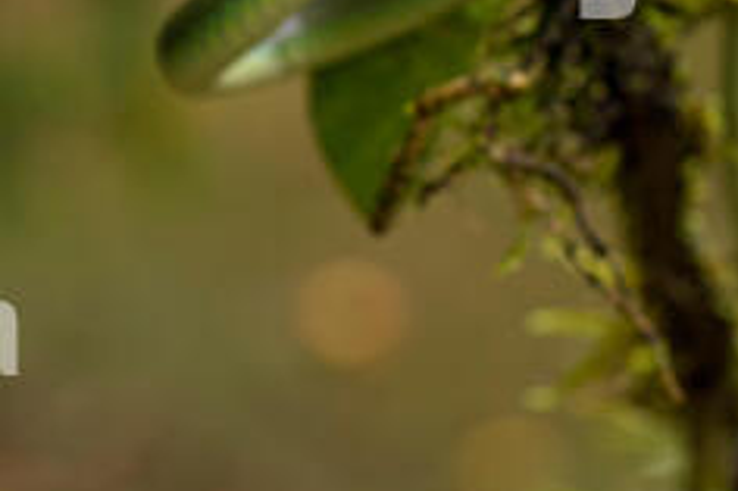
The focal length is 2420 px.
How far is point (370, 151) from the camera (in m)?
0.485
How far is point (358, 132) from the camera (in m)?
0.491
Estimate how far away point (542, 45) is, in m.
0.472
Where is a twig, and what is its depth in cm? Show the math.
Location: (595, 248)
Edge pixels: (514, 148), (683, 398)
Size in the image = sqrt((683 - 514)**2 + (398 - 148)**2) = 302 px
Physical size ~ 5.8 cm
Distance from the camera = focal length * physical size / size in the image = 2420 * 5.8 / 302 = 46.5 cm
